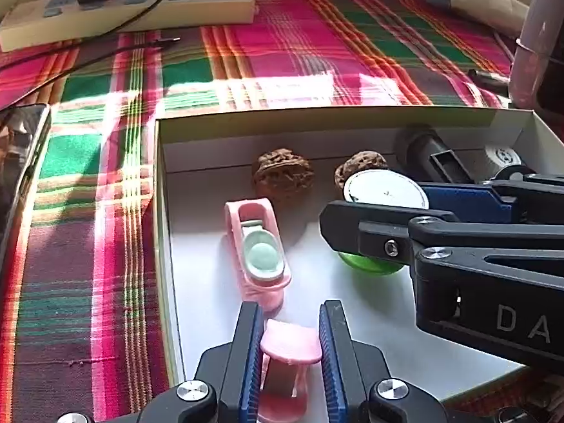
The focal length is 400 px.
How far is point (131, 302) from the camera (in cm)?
15.0
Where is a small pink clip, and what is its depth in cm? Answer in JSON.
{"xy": [291, 348], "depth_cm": 10.0}
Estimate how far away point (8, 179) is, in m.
0.171
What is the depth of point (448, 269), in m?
0.074
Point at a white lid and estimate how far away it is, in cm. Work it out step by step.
Position in the image: (370, 185)
Endpoints: (345, 183), (424, 191)
Size in the image = √((424 − 345)² + (191 − 183)²) = 79 px
True size ≈ 3.2 cm
Distance from the camera = focal length × true size ÷ size in the image = 400 × 3.2 ÷ 79 = 16.2 cm
